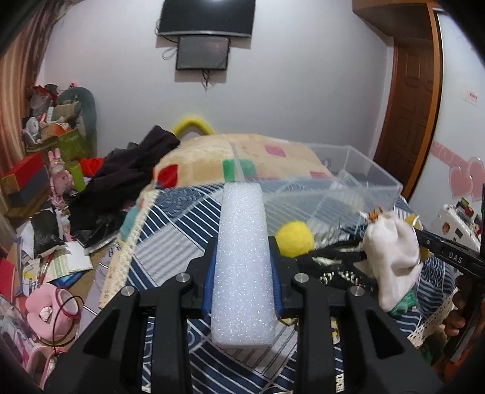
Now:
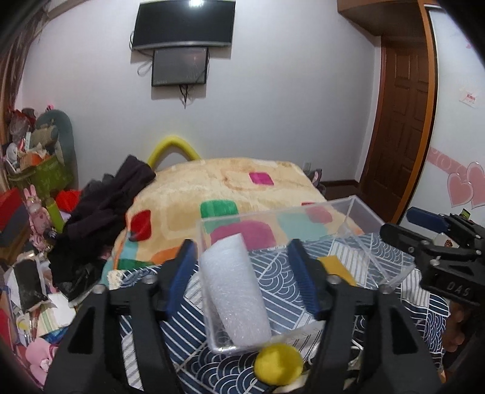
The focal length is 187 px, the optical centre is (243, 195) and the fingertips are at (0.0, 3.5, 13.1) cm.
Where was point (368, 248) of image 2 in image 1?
[364, 187]
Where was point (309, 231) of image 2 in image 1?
[314, 180]
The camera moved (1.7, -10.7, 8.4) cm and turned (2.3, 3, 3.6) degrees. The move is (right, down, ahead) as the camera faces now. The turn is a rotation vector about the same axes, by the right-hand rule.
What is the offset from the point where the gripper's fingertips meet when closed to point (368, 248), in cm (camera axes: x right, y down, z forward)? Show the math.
In image 1: (364, 187)
Lens distortion: too large to triangulate
Depth by eye ≈ 24.5 cm
Right of the camera ≈ 20.3 cm
Down from the camera ≈ 8.6 cm
From the fingertips = (right, down, depth) − fingertips = (20.3, 8.6, 24.5) − (0.0, 3.5, 13.1) = (20.3, 5.1, 11.4) cm
Between the fingers? no
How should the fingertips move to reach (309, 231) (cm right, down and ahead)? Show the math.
In image 1: (314, 180)
Lens distortion: too large to triangulate
Depth by eye ≈ 28.2 cm
Right of the camera ≈ 10.7 cm
Down from the camera ≈ 5.8 cm
From the fingertips = (right, down, depth) − fingertips = (10.7, 5.8, 28.2) − (0.0, 3.5, 13.1) = (10.7, 2.3, 15.1) cm
Between the fingers? no
